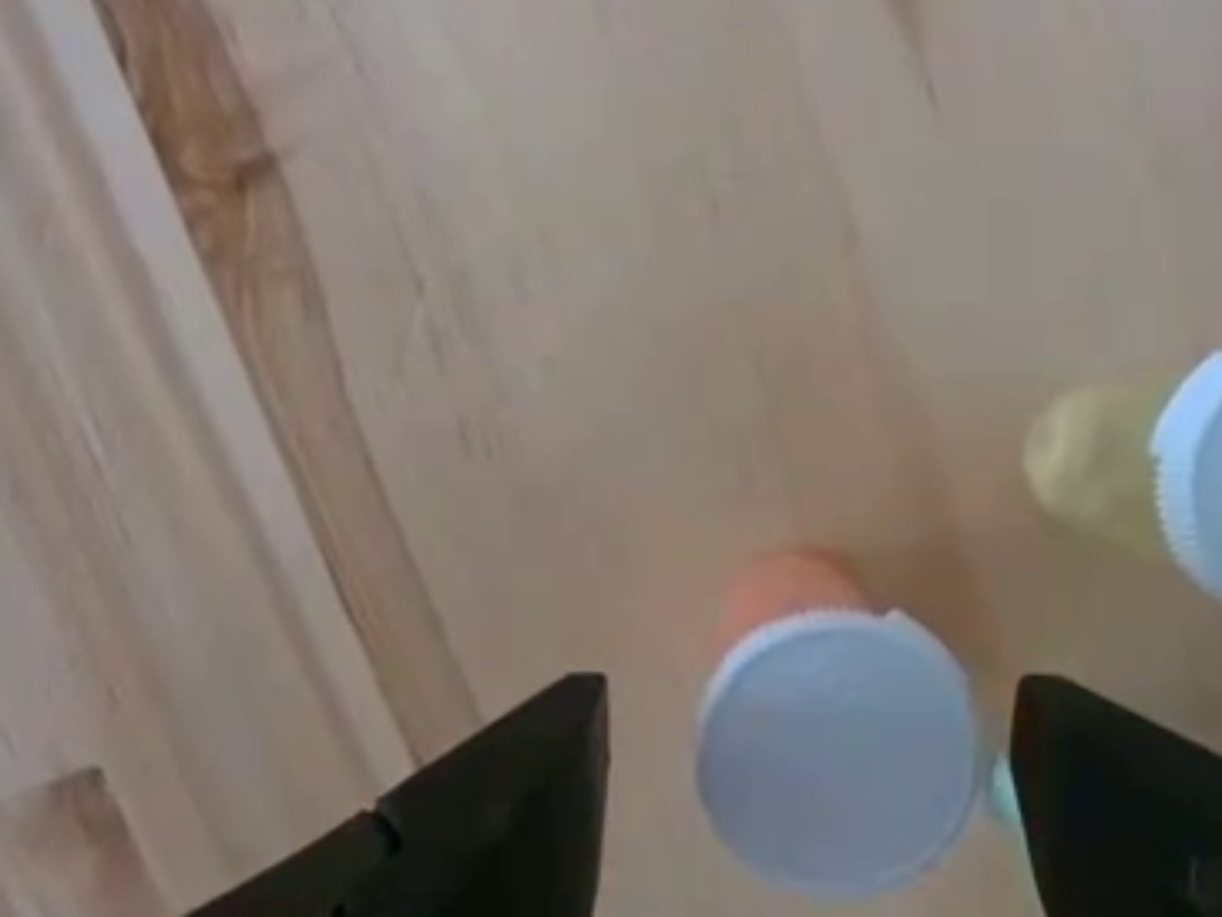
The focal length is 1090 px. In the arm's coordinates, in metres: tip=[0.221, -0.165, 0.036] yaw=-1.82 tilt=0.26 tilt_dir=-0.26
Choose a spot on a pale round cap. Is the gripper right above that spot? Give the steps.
Pale round cap: at (840, 730)
Where the gripper would land: (832, 728)
Error right in the picture ~ 0.000 m
Error up in the picture ~ 0.003 m
Picture right, in the arm's axes = (cos(yaw), sin(yaw)) = (cos(-1.82), sin(-1.82)) = (-0.247, -0.969)
Picture up, in the arm's axes = (-sin(yaw), cos(yaw)) = (0.969, -0.247)
Move = error right * picture right + error up * picture up = 0.000 * (-0.247, -0.969) + 0.003 * (0.969, -0.247) = (0.003, -0.001) m
Goal = tip + move = (0.221, -0.165) + (0.003, -0.001) = (0.224, -0.166) m
Length of the move = sqrt(0.003**2 + (-0.001)**2) = 0.003 m
Lined up (within 0.02 m)? 0.003 < 0.02, so yes
